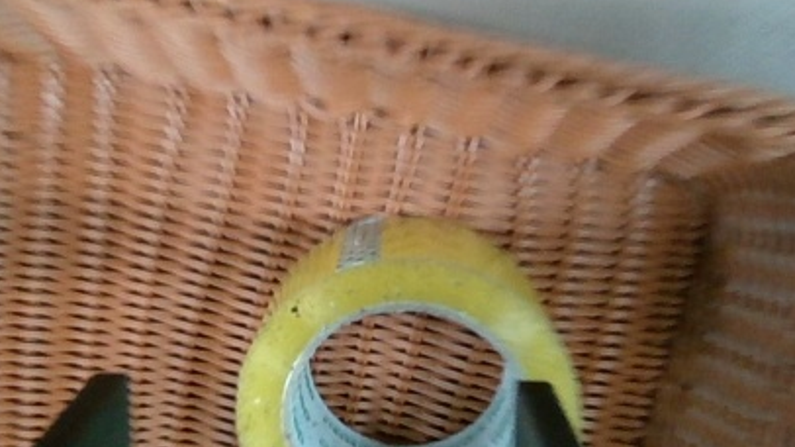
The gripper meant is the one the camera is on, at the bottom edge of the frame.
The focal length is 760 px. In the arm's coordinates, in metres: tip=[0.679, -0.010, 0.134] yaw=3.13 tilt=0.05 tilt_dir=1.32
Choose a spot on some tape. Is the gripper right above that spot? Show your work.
Tape: at (412, 259)
Where the gripper would land: (340, 309)
Offset right in the image ≈ 0.023 m
Offset up in the image ≈ 0.015 m
Image right, in the arm's axes = (cos(yaw), sin(yaw)) = (cos(3.13), sin(3.13)) = (-1.000, 0.012)
Image up, in the arm's axes = (-sin(yaw), cos(yaw)) = (-0.012, -1.000)
Move = offset right · image right + offset up · image up = 0.023 · (-1.000, 0.012) + 0.015 · (-0.012, -1.000) = (-0.023, -0.015) m
Goal = tip + move = (0.679, -0.010) + (-0.023, -0.015) = (0.656, -0.025) m
Length of the move = √((-0.023)² + (-0.015)²) = 0.027 m
Lined up (within 0.02 m)? 0.027 ≥ 0.02, so no
